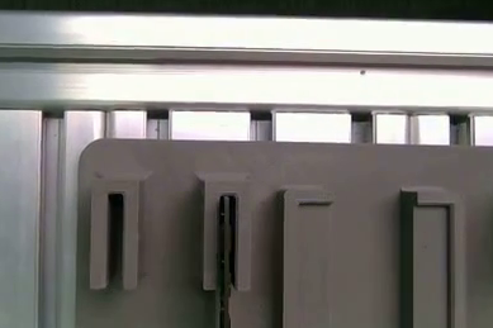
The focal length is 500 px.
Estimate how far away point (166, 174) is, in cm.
18.5
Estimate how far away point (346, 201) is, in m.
0.187
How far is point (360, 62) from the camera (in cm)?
19.7
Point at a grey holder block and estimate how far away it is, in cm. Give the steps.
Location: (432, 220)
Opposite edges: (402, 272), (464, 272)
Size in pixels = 464 - 402 = 62 px
True size ~ 2.1 cm
Depth = focal length * true size / size in pixels = 500 * 2.1 / 62 = 16.9 cm
